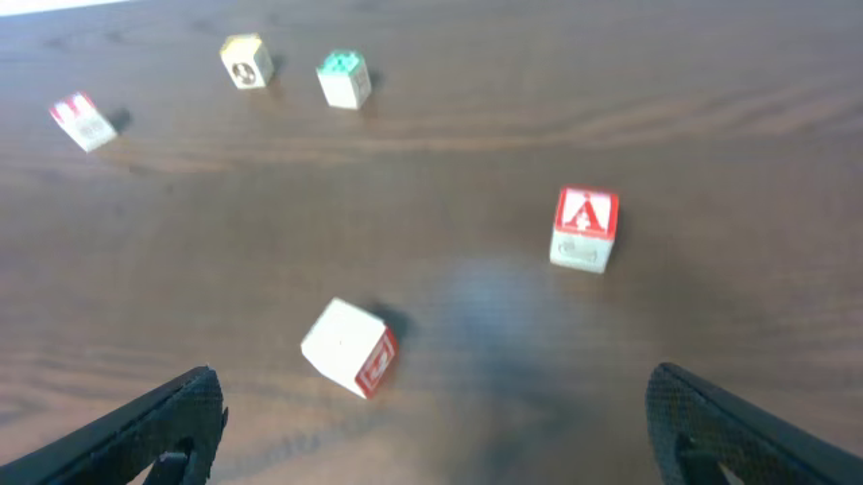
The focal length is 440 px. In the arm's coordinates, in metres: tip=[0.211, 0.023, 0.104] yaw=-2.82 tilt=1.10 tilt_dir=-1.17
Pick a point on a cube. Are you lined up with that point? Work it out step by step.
Cube: pixel (585, 220)
Where the gripper would land if lowered vertically: below the picture
Gap right in the picture: about 0.068 m
Gap up in the picture: about 0.115 m
Picture right, in the arm's axes = (cos(yaw), sin(yaw)) = (cos(-2.82), sin(-2.82)) = (-0.949, -0.316)
Picture up, in the arm's axes = (-sin(yaw), cos(yaw)) = (0.316, -0.949)
Move = gap right * picture right + gap up * picture up = 0.068 * (-0.949, -0.316) + 0.115 * (0.316, -0.949) = (-0.028, -0.131) m
New position = tip + move = (0.211, 0.023) + (-0.028, -0.131) = (0.183, -0.108) m
Distance to move = sqrt((-0.028)^2 + (-0.131)^2) = 0.134 m
Lined up (within 0.02 m)? 0.134 >= 0.02, so no
